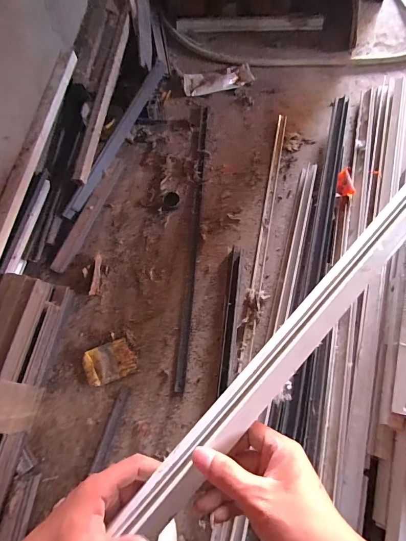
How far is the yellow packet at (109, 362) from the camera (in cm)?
59.5
